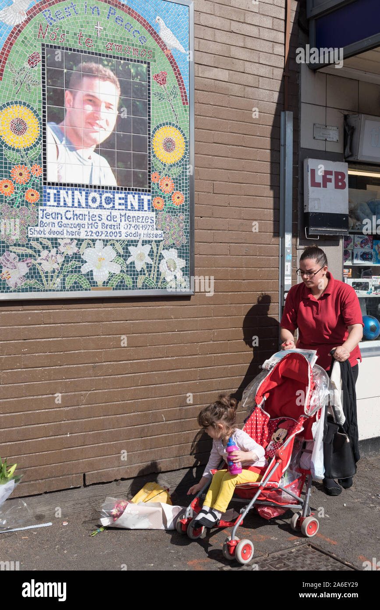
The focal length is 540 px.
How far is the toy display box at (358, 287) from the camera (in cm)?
627.0
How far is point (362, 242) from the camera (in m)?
6.301
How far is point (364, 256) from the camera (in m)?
6.297
